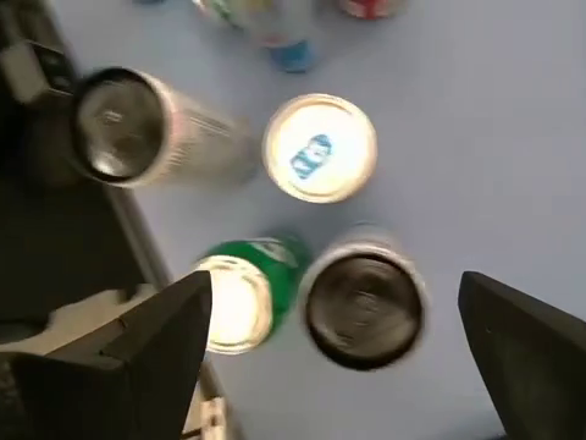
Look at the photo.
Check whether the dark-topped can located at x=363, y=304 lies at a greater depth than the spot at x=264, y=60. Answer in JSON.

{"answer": false}

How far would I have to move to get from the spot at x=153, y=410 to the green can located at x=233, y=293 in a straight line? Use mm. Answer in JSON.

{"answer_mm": 140}

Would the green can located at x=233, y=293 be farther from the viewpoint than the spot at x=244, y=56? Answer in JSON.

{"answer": false}

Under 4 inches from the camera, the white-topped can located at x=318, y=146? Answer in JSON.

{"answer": false}

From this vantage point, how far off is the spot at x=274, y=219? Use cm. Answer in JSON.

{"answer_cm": 32.8}

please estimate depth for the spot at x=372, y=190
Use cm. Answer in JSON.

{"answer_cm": 30.9}

